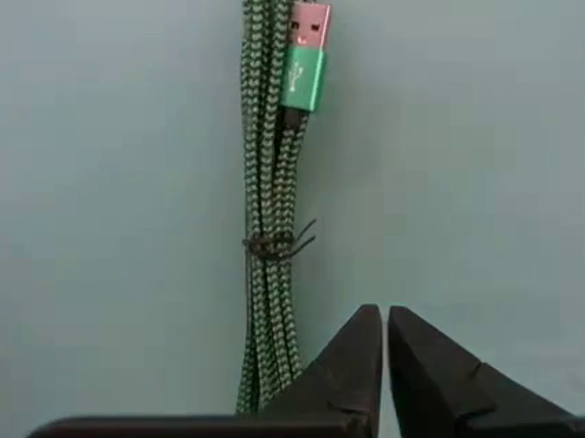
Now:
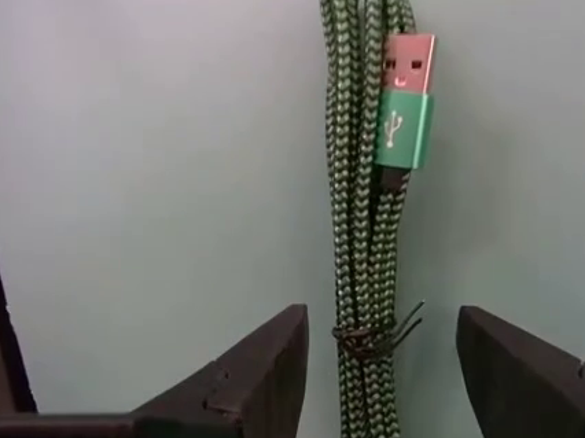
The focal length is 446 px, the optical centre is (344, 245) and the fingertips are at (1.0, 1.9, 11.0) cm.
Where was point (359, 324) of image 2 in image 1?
[263, 234]
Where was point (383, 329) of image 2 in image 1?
[283, 240]
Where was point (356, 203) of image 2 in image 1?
[263, 135]
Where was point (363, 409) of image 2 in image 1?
[265, 303]
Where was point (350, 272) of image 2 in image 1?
[257, 191]
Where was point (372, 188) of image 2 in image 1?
[277, 124]
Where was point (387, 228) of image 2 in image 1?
[289, 158]
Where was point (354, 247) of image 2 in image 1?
[261, 171]
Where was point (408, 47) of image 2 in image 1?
[309, 13]
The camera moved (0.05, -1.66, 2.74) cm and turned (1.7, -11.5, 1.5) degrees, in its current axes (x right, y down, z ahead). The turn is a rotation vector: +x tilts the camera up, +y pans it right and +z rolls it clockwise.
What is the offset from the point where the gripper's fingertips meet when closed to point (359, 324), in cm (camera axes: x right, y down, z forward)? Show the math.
In image 1: (263, 234)
Lens distortion: small
With the camera's turn undone = (263, 234) rotated by (-1.7, 11.5, -1.5) degrees = (353, 248)
Disparity in y = 248 − 324 = -76 px
Pixels from centre = 248 − 245 = 3 px
Depth = (focal length × move down − pixels from centre × move ahead) / disparity = (446 × (-1.66) − 3 × 2.74) / (-76) = (-740.36 − 8.22) / (-76) = -748.58 / (-76) = 9.8 cm
Right of the camera = (x − centre x) × depth / focal length = (359 − 344) × 9.8 / 446 = 0.3 cm
Down from the camera = (y − centre y) × depth / focal length = (324 − 245) × 9.8 / 446 = 1.7 cm
From the fingertips = (right, down, depth) − fingertips = (0.3, 1.7, 9.8) − (1.0, 1.9, 11.0) = (-0.7, -0.2, -1.2) cm
Would the fingertips close on that exact spot? yes
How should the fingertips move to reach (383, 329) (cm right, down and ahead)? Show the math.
In image 1: (283, 240)
Lens distortion: small
With the camera's turn undone = (283, 240) rotated by (-1.7, 11.5, -1.5) degrees = (373, 254)
Disparity in y = 254 − 329 = -75 px
Pixels from centre = 254 − 245 = 9 px
Depth = (focal length × move down − pixels from centre × move ahead) / disparity = (446 × (-1.66) − 9 × 2.74) / (-75) = (-740.36 − 24.66) / (-75) = -765.02 / (-75) = 10.2 cm
Right of the camera = (x − centre x) × depth / focal length = (383 − 344) × 10.2 / 446 = 0.9 cm
Down from the camera = (y − centre y) × depth / focal length = (329 − 245) × 10.2 / 446 = 1.9 cm
From the fingertips = (right, down, depth) − fingertips = (0.9, 1.9, 10.2) − (1.0, 1.9, 11.0) = (-0.1, 0.0, -0.8) cm
Would the fingertips close on that exact spot? yes
